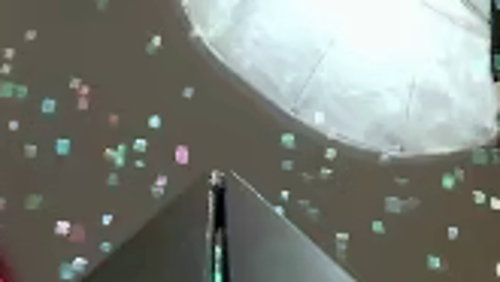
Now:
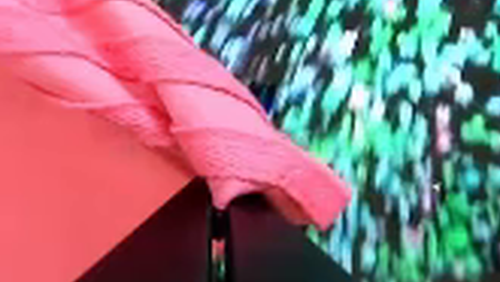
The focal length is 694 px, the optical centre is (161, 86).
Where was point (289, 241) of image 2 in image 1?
on the gripper
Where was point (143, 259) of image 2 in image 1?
on the gripper
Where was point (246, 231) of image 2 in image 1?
on the gripper
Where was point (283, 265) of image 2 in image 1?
on the gripper
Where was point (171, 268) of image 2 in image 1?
on the gripper
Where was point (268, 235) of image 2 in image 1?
on the gripper
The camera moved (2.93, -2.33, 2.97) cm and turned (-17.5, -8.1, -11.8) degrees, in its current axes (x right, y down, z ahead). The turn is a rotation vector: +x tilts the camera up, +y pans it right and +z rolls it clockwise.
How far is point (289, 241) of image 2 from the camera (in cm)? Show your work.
Same point in image 1: it moves with the camera, so can't triangulate
Estimated depth: about 12.4 cm
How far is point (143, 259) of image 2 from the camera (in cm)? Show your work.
Same point in image 1: it moves with the camera, so can't triangulate
Estimated depth: about 11.6 cm
